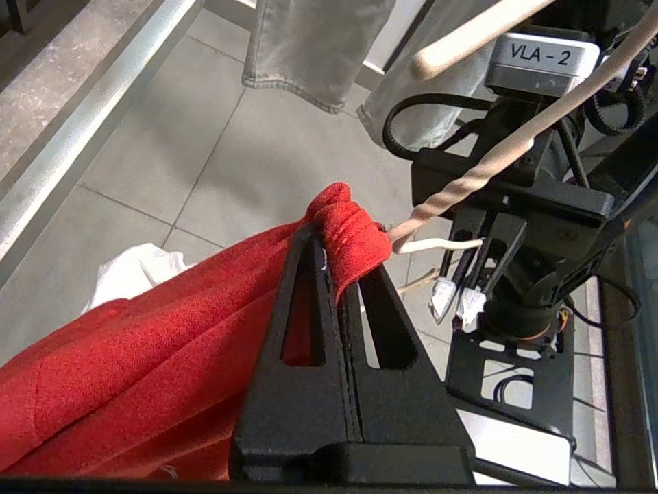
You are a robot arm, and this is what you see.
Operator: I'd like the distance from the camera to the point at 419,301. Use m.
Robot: 1.30
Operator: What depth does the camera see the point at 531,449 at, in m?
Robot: 0.55
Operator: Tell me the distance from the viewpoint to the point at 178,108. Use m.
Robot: 1.41
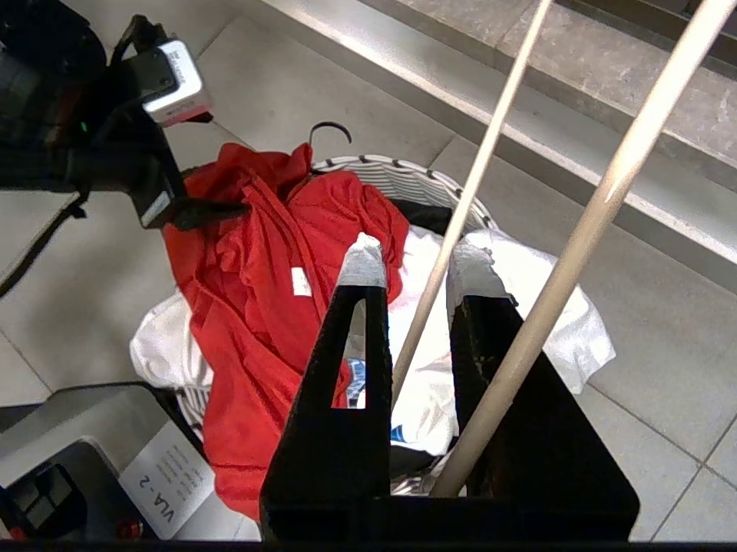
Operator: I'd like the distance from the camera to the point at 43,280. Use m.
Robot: 1.09
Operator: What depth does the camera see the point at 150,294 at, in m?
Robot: 1.01
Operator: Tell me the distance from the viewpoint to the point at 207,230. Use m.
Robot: 0.49
